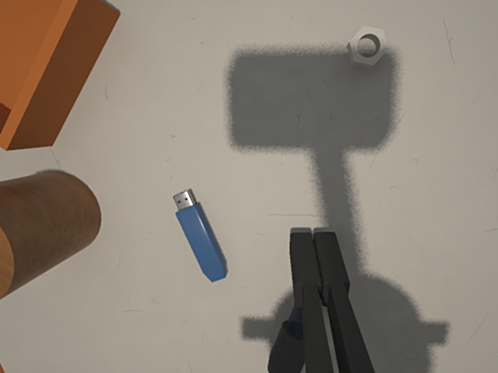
| the spot at (445,35) L-R distance from jaws | Right: 4.9 centimeters. |
| side shift to align with the cylinder | Left: 10.6 centimeters. |
| end effector tip to the nut distance | 8.6 centimeters. |
| fingertip-to-plug @ (200,236) distance | 5.0 centimeters. |
| the spot at (144,225) left-right relation to gripper | Left. |
| the spot at (445,35) ahead of fingertips along the gripper's pointing direction | 2.9 centimeters. |
| the plug @ (288,349) side relative to gripper (left/right) | Left. |
